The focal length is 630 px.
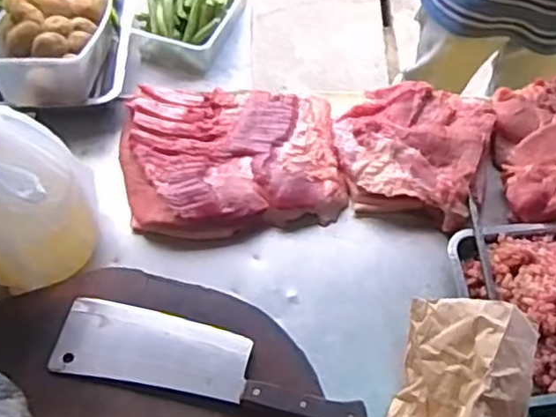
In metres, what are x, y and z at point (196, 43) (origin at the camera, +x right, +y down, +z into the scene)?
(-0.131, -0.270, 1.081)

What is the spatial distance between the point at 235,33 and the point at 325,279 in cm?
48.3

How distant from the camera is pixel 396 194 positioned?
0.912 metres

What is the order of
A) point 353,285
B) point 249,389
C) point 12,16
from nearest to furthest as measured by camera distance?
1. point 249,389
2. point 353,285
3. point 12,16

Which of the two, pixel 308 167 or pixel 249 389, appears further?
pixel 308 167

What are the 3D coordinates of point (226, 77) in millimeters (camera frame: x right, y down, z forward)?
(-84, -223, 1116)

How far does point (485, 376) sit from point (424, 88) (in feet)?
1.584

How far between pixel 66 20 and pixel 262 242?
0.459 meters

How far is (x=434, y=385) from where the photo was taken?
2.351 feet

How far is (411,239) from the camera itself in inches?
36.32

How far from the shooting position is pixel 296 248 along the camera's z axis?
922 millimetres

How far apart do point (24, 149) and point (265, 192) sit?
33.1cm

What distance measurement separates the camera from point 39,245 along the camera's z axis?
30.21 inches

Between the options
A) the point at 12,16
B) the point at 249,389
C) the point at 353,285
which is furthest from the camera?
the point at 12,16

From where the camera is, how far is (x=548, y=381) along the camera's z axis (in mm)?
777

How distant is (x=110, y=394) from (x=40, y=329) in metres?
0.115

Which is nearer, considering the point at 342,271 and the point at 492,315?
the point at 492,315

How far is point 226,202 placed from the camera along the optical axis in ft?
2.999

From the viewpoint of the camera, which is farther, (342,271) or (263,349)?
(342,271)

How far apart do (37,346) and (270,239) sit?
342mm

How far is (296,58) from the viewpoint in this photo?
2203 millimetres

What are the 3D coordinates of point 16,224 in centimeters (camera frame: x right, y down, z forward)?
(-28.7, 2.0, 73.3)

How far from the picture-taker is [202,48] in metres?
1.076
